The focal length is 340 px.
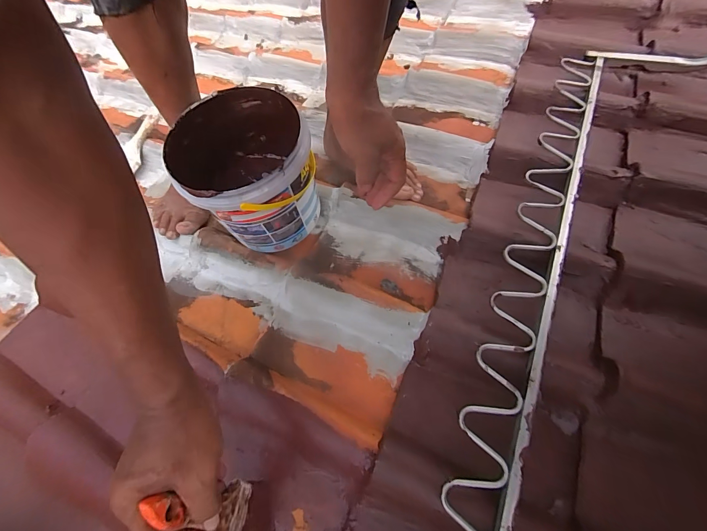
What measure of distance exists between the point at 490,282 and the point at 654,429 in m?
0.254

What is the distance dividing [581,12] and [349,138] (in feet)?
3.035

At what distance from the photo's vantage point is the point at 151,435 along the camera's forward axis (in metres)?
0.276

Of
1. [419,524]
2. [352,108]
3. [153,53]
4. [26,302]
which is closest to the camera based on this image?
[352,108]

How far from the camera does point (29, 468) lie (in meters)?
0.484

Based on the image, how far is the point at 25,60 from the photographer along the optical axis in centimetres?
19.7

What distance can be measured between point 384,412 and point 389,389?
0.106 ft

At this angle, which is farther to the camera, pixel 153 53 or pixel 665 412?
pixel 153 53

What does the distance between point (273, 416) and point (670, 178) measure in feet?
2.449

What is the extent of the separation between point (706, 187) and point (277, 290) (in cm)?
73.7

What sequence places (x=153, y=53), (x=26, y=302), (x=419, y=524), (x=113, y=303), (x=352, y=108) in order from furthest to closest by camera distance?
(x=26, y=302) > (x=153, y=53) > (x=419, y=524) > (x=352, y=108) > (x=113, y=303)

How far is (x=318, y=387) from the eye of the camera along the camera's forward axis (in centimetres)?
49.5

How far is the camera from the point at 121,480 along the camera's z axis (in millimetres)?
260

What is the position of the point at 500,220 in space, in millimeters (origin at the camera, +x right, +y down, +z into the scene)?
(248, -76, 566)

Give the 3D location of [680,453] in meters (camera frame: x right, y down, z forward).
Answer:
(0.386, 0.221, 0.396)

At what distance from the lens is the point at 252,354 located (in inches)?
20.96

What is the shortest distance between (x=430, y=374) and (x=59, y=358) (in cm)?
63.3

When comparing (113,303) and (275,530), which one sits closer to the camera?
(113,303)

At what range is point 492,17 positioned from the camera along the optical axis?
2.912 ft

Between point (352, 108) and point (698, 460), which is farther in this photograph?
point (698, 460)

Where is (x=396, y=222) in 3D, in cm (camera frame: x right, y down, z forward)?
(7.8, -7.7, 60.3)

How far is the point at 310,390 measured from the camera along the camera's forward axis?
482mm

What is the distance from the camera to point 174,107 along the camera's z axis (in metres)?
0.570
